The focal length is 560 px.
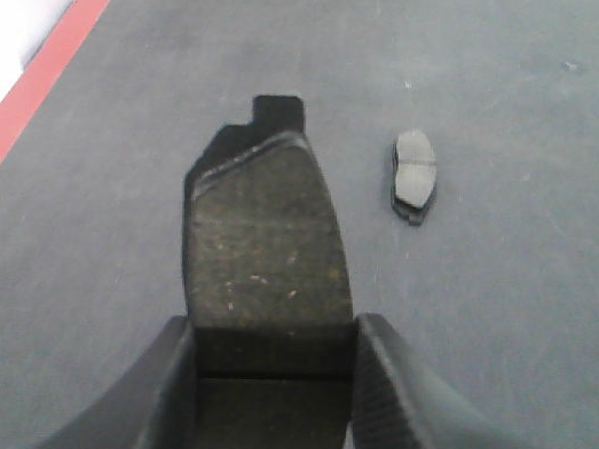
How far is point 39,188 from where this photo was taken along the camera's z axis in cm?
46.6

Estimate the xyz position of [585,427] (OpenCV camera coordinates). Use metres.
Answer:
(0.169, 0.120, 0.348)

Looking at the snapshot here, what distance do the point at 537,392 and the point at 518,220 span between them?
14.7 centimetres

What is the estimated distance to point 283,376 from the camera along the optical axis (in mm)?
117

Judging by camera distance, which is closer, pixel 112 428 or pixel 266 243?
pixel 112 428

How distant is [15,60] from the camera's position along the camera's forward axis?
601mm

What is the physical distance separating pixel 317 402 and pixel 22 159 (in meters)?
0.454

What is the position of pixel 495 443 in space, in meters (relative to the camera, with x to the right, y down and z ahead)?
(0.025, 0.029, 0.076)

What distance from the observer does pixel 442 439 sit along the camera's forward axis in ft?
0.251

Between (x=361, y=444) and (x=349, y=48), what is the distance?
58.3 centimetres

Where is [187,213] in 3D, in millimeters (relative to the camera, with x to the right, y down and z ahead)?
(-23, -2, 117)

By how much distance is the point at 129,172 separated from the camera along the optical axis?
48.4 centimetres

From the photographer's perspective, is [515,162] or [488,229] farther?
[515,162]

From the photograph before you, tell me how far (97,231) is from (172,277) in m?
0.076

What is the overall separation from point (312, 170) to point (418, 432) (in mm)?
58

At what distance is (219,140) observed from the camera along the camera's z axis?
0.411 ft

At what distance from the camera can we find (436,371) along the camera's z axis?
368 mm

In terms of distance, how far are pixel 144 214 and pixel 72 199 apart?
63mm

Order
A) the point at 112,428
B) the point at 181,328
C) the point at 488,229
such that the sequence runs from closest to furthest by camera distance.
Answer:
the point at 112,428 → the point at 181,328 → the point at 488,229

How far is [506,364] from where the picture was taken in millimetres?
373

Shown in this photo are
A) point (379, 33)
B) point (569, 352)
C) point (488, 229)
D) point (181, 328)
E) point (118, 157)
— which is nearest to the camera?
point (181, 328)

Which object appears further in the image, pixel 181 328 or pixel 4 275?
pixel 4 275

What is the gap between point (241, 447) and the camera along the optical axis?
12.0cm
